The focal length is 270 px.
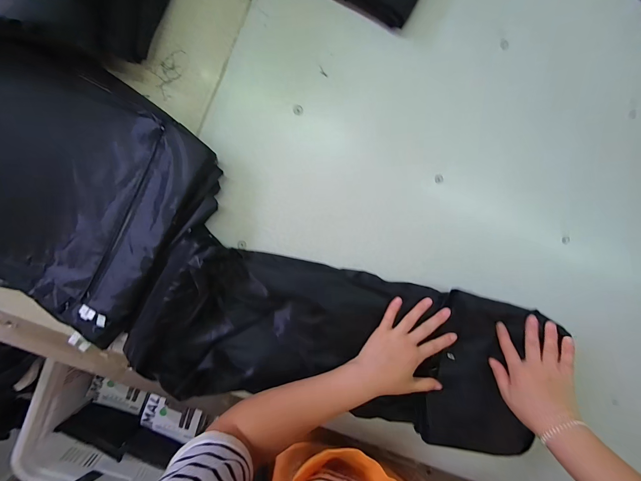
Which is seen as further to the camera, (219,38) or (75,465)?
(75,465)

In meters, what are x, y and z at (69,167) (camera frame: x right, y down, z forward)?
(-0.355, -0.103, 0.385)

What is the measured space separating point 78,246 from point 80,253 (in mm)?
11

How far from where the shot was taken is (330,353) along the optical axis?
415mm

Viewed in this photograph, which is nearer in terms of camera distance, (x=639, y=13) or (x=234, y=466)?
(x=234, y=466)

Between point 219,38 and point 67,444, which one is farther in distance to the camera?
point 67,444

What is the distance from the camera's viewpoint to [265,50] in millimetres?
386

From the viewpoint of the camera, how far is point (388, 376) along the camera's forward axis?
38.2cm

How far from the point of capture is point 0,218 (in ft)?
1.252

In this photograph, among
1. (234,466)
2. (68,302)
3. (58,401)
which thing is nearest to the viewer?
(234,466)

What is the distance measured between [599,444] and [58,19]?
0.807m

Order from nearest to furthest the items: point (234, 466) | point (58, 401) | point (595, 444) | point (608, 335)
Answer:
1. point (234, 466)
2. point (595, 444)
3. point (608, 335)
4. point (58, 401)

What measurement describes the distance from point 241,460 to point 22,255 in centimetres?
41.5

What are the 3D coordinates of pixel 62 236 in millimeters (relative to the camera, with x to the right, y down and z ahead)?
(-370, -6, 390)

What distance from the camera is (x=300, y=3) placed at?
380 mm

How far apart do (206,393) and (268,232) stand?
0.255m

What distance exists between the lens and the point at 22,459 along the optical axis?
0.840 metres

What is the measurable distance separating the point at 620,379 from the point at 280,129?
0.970 metres

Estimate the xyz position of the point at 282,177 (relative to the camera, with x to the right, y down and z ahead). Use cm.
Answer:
(-6.0, -9.7, 42.2)

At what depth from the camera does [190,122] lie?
15.50 inches

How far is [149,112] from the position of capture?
36.6cm

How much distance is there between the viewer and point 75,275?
390mm

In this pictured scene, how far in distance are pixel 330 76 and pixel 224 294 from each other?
0.357 meters
